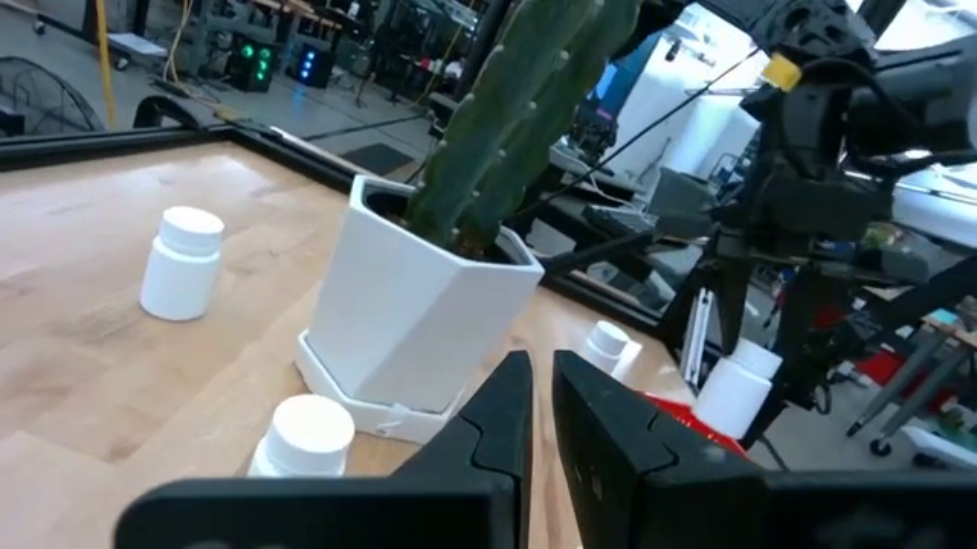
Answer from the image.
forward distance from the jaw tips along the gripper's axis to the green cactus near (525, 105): 0.204 m
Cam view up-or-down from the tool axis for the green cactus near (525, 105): up
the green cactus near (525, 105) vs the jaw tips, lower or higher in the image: higher
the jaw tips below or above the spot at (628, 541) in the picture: above
